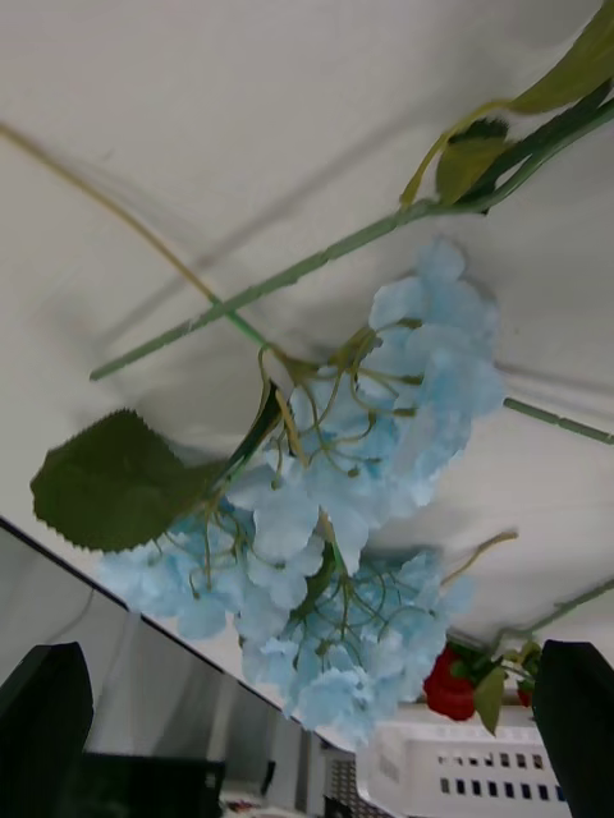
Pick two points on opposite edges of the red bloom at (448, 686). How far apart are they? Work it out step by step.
Physical size ~ 4.9 cm
Edges: (426, 695), (467, 679)
Apparent size = sqrt((467 - 426)**2 + (695 - 679)**2) = 44 px
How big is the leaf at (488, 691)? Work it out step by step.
Physical size ~ 5.6 cm
Edges: (484, 725), (491, 672)
Apparent size = sqrt((491 - 484)**2 + (725 - 672)**2) = 53 px
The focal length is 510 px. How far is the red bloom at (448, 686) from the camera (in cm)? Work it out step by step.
Distance = focal length * physical size / apparent size = 510 * 4.9 / 44 = 56.8 cm
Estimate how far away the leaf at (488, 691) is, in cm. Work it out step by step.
Distance = focal length * physical size / apparent size = 510 * 5.6 / 53 = 53.9 cm
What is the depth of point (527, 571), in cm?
40.9
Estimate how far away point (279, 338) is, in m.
0.26
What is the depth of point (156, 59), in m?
0.18
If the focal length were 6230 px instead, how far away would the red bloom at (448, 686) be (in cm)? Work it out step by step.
Distance = focal length * physical size / apparent size = 6230 * 4.9 / 44 = 693.8 cm
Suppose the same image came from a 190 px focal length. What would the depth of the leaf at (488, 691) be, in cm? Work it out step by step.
Distance = focal length * physical size / apparent size = 190 * 5.6 / 53 = 20.1 cm
